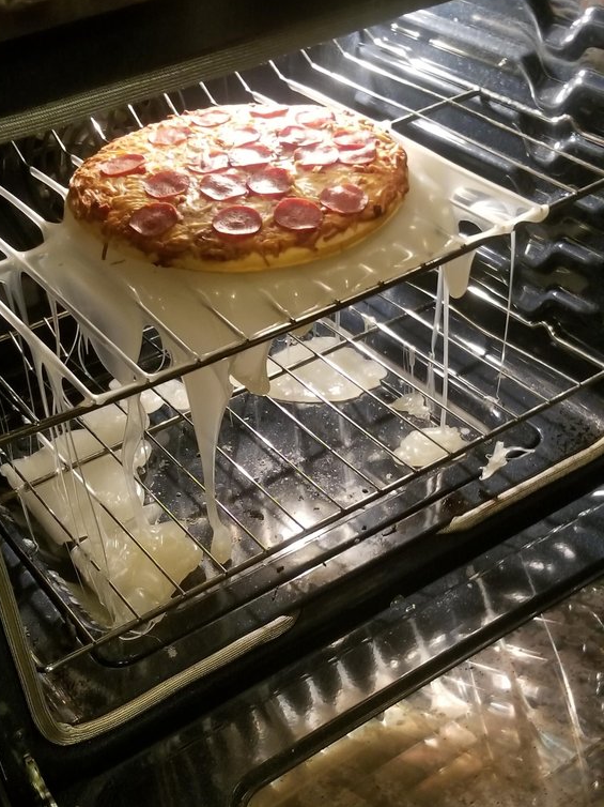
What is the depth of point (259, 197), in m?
1.06
